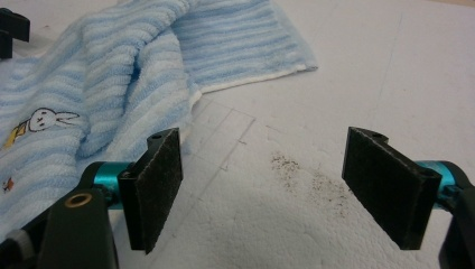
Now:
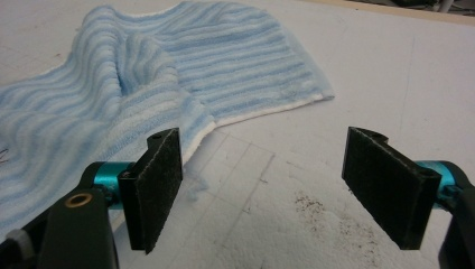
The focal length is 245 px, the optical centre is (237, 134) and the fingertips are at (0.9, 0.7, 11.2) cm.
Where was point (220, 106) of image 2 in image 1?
[205, 74]
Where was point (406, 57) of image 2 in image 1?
[392, 33]
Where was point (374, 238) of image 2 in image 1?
[344, 193]
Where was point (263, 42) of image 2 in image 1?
[252, 16]
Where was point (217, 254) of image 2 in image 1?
[193, 206]
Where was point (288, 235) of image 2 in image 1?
[262, 190]
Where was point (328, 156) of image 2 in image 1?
[307, 121]
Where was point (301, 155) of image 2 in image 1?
[281, 120]
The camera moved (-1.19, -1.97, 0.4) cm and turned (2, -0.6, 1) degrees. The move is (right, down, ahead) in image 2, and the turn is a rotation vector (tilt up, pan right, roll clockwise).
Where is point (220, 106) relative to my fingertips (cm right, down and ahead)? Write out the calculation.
Same point in image 1: (205, 74)
Lens distortion: small
Corrected for the turn = (205, 74) rotated by (-2, 0.6, -1) degrees = (207, 84)
Shift in y = 84 - 106 = -22 px
Pixels from centre = 84 - 134 = -50 px
Depth = (focal length * move down - pixels from centre * move ahead) / shift = (245 * (-1.97) - (-50) * 0.4) / (-22) = (-482.65 - (-20)) / (-22) = -462.65 / (-22) = 21.0 cm
Right of the camera = (x - centre x) * depth / focal length = (220 - 237) * 21.0 / 245 = -1.5 cm
Down from the camera = (y - centre y) * depth / focal length = (106 - 134) * 21.0 / 245 = -2.4 cm
From the fingertips = (right, down, depth) - fingertips = (-1.5, -2.4, 21.0) - (0.9, 0.7, 11.2) = (-2.4, -3.1, 9.8) cm
Would the fingertips close on that exact spot? no
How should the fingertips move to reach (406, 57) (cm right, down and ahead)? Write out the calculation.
Same point in image 1: (392, 33)
Lens distortion: small, but there's too little parallax to triangulate reliably
Estimated depth: about 24.0 cm
Right of the camera: about 16.8 cm
Down from the camera: about -7.6 cm
From the fingertips = (right, down, depth) - fingertips = (16.8, -7.6, 24.0) - (0.9, 0.7, 11.2) = (15.9, -8.3, 12.8) cm
Would the fingertips close on that exact spot? no
